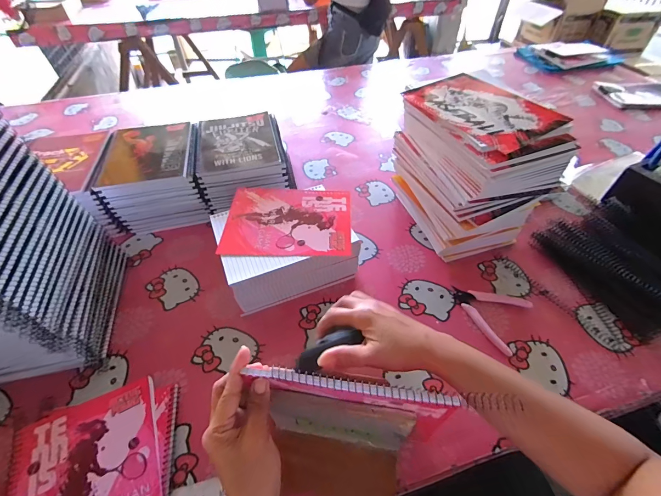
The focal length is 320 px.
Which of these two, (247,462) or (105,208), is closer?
(247,462)

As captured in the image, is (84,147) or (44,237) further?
(84,147)

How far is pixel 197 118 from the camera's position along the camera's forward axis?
0.981 m

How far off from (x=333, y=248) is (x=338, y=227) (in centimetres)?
4.2

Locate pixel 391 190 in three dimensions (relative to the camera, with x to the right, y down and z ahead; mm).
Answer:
(133, -126, 697)

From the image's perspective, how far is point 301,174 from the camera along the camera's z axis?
739 mm

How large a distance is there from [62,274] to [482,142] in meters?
0.556

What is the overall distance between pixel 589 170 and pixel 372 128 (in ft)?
1.737

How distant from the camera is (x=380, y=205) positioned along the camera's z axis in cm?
66.9

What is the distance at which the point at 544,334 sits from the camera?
0.475 m

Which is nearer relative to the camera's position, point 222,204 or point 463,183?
point 463,183

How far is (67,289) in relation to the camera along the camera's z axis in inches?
16.06

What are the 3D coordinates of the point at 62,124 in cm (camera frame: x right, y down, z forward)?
(-76.3, -35.0, 90.8)

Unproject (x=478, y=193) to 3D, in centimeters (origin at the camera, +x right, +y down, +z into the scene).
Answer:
(19.4, -7.1, 41.8)

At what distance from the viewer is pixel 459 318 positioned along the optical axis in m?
0.494

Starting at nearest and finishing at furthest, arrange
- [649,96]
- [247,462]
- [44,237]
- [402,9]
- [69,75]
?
[247,462] < [44,237] < [649,96] < [402,9] < [69,75]

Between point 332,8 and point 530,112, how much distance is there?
158.4 cm

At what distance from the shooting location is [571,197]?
671mm

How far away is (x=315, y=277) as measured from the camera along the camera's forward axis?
1.633 ft

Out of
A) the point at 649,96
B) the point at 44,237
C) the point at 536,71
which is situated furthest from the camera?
the point at 536,71

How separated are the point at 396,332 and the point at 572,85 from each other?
3.972 feet

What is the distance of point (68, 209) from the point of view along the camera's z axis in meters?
0.444

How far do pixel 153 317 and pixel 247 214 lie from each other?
0.218 m
